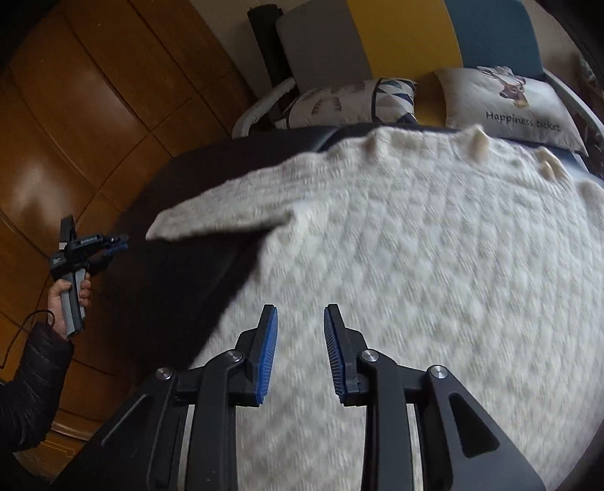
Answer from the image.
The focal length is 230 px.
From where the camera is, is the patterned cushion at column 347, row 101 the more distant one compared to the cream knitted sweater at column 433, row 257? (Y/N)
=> Y
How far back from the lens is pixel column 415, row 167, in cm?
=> 22 cm
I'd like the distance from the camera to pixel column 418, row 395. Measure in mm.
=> 63 mm
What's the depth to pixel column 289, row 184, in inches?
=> 11 in
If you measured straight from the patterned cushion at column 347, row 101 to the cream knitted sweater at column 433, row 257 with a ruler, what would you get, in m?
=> 0.68 m
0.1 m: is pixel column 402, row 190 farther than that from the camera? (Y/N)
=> Y
